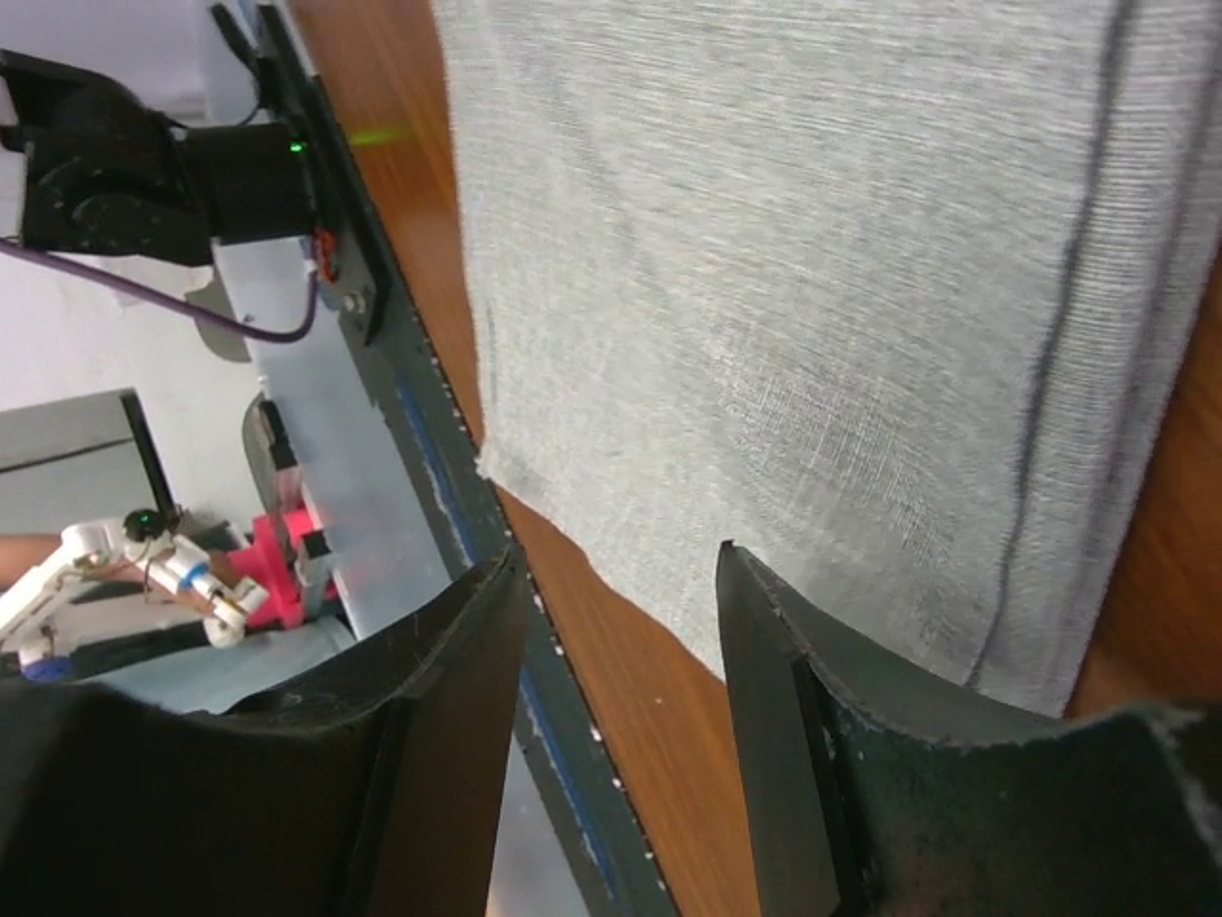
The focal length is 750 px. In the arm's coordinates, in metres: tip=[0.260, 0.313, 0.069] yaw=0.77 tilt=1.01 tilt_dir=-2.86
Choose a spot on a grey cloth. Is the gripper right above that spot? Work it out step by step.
Grey cloth: pixel (833, 277)
Spot straight below the gripper: (803, 487)
Error right in the image: about 0.001 m
Error up in the image: about 0.049 m
Image right, in the arm's axes = (cos(yaw), sin(yaw)) = (cos(0.77), sin(0.77)) = (0.718, 0.696)
Image up, in the arm's axes = (-sin(yaw), cos(yaw)) = (-0.696, 0.718)
Move = error right * image right + error up * image up = 0.001 * (0.718, 0.696) + 0.049 * (-0.696, 0.718) = (-0.033, 0.036) m
New position = tip + move = (0.260, 0.313) + (-0.033, 0.036) = (0.227, 0.349) m
Distance to move = sqrt((-0.033)^2 + 0.036^2) = 0.049 m
Lined up (within 0.02 m)? 0.049 >= 0.02, so no
